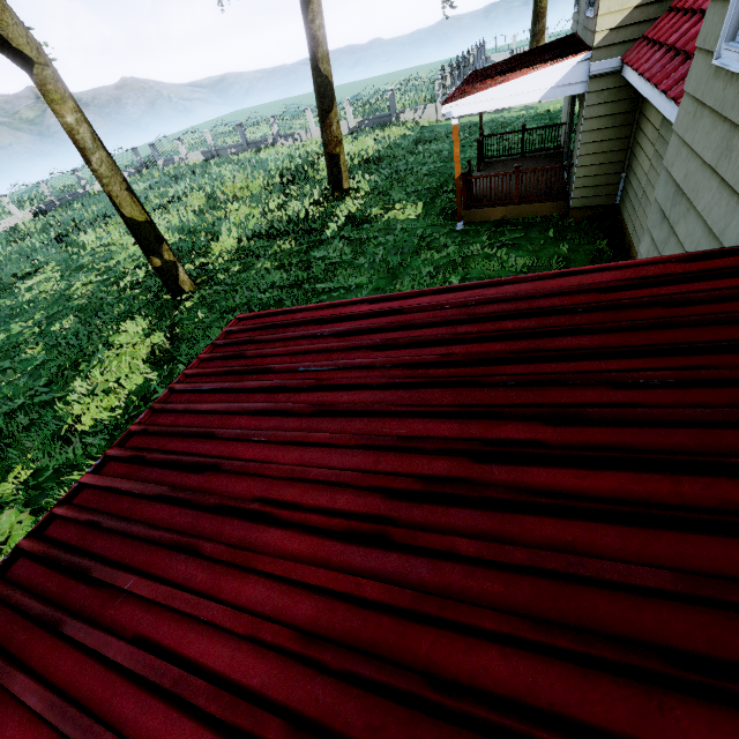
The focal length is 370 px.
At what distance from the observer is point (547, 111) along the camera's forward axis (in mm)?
20047

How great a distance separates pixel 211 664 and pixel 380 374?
125 centimetres

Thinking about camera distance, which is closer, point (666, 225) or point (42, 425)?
point (666, 225)

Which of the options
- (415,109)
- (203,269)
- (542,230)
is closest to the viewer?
(542,230)

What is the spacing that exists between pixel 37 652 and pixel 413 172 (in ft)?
60.4

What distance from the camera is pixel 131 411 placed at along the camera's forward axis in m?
7.74

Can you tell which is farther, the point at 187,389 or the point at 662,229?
the point at 662,229

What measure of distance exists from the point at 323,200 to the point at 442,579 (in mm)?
16773

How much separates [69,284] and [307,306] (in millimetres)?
16732

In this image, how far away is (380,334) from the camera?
2.14 meters

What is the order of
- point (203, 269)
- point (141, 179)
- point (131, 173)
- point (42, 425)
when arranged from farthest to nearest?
point (131, 173)
point (141, 179)
point (203, 269)
point (42, 425)

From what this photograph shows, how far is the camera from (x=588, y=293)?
1786 millimetres

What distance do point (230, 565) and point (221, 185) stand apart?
2567cm

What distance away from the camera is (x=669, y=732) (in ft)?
2.34

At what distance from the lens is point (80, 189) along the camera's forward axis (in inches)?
1193

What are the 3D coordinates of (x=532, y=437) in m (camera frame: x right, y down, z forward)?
(0.57, 0.24, 1.30)

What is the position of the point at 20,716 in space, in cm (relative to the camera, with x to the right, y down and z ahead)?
(-110, 109, 116)

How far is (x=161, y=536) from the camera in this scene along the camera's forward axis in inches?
59.2

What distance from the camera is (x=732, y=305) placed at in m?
1.44

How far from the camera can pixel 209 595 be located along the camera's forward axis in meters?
1.26

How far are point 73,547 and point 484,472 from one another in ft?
5.98

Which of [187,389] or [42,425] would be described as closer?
[187,389]

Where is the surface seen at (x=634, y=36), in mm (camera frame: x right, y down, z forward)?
(5295, -6656, 7383)
